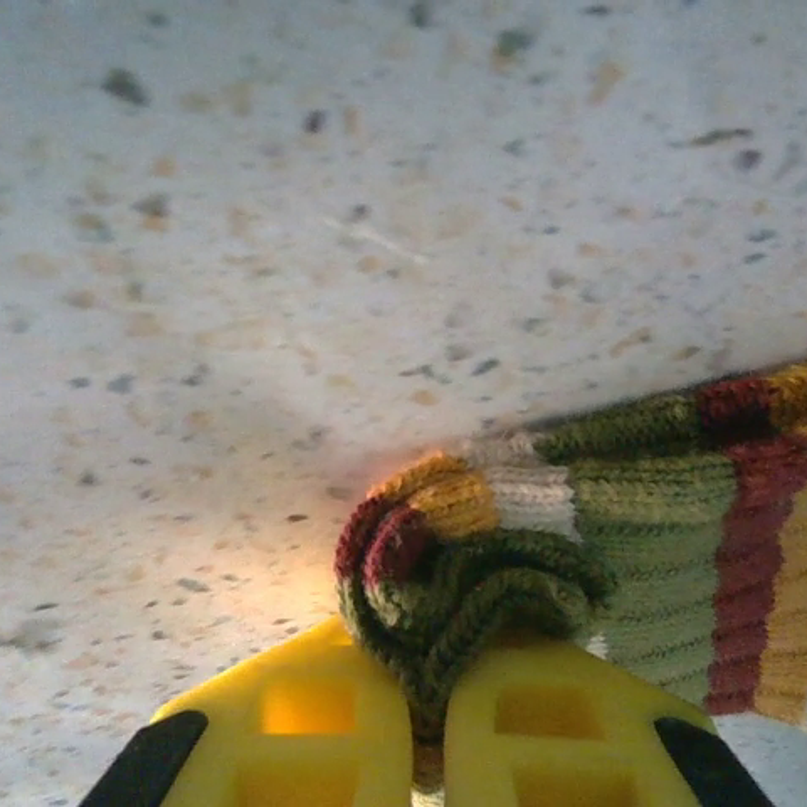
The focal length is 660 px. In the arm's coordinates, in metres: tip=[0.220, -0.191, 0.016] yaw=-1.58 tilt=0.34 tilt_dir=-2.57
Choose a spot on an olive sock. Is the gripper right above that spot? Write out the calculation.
Olive sock: at (671, 538)
Going straight down, the gripper lands at: (416, 589)
Offset right in the picture ≈ 0.032 m
Offset up in the picture ≈ 0.016 m
Picture right, in the arm's axes = (cos(yaw), sin(yaw)) = (cos(-1.58), sin(-1.58)) = (-0.009, -1.000)
Picture up, in the arm's axes = (-sin(yaw), cos(yaw)) = (1.000, -0.009)
Move = offset right × picture right + offset up × picture up = 0.032 × (-0.009, -1.000) + 0.016 × (1.000, -0.009) = (0.016, -0.032) m
New position = tip + move = (0.220, -0.191) + (0.016, -0.032) = (0.236, -0.223) m
Length of the move = √(0.016² + (-0.032)²) = 0.036 m
Lined up (within 0.02 m)? 0.036 ≥ 0.02, so no
